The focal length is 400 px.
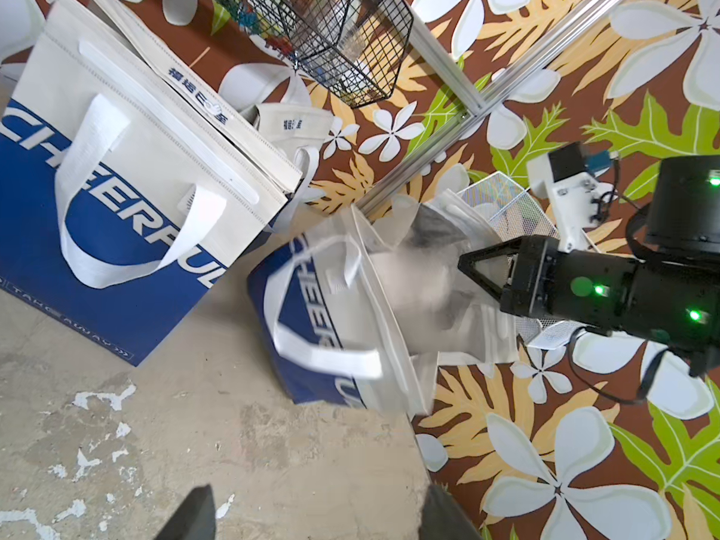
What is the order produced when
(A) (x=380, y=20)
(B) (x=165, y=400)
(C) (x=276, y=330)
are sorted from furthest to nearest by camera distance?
(A) (x=380, y=20)
(C) (x=276, y=330)
(B) (x=165, y=400)

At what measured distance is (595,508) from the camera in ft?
2.112

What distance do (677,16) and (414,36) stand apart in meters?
0.422

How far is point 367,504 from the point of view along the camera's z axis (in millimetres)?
596

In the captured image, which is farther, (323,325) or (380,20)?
(380,20)

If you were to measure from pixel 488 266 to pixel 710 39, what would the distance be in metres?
0.573

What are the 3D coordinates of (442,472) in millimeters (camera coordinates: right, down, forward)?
(159, 378, 809)

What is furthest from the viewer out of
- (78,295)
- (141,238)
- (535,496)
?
(535,496)

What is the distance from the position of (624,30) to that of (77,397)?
0.968 m

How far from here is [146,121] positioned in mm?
283

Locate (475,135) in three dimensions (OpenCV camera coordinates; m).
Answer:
(0.241, -0.269, 0.898)

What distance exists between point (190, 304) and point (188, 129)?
0.503 ft

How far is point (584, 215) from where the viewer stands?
38.1cm

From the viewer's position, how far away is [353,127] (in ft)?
2.693

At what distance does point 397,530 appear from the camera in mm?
616

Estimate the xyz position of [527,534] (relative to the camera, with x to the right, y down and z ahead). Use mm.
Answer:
(278, 418, 695)

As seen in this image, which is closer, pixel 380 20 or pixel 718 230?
pixel 718 230

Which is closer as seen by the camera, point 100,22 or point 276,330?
point 100,22

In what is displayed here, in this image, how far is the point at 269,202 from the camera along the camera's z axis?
31.8 centimetres

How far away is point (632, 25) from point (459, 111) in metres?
0.300

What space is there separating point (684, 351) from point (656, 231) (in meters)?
0.083

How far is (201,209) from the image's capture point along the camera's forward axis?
30.2 centimetres

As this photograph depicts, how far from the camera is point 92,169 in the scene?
27.2 cm
